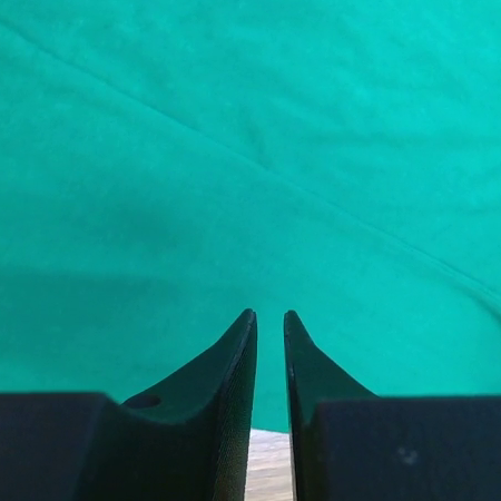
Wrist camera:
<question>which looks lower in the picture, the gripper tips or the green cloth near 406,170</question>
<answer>the gripper tips</answer>
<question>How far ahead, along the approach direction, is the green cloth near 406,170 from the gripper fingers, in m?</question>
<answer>about 0.120 m</answer>
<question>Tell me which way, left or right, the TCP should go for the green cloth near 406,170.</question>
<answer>right</answer>
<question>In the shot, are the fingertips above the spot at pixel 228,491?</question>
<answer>yes</answer>
